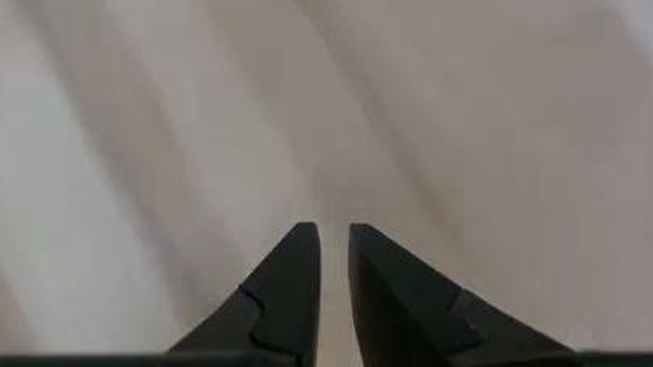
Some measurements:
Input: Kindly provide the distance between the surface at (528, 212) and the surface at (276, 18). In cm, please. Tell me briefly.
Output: Roughly 8.6 cm in a straight line.
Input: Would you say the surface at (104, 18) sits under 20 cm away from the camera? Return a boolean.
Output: true
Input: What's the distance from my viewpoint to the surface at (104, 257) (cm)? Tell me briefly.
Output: Around 13.7 cm.
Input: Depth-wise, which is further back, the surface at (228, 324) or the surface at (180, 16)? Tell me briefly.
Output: The surface at (180, 16) is farther.
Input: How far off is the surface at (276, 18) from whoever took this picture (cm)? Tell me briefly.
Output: Looks like 14.4 cm.
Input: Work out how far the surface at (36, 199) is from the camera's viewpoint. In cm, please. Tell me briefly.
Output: About 13.9 cm.
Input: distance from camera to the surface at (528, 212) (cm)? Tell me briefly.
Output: Somewhere near 13.7 cm.
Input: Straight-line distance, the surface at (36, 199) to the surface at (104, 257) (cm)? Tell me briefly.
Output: Just about 2.6 cm.
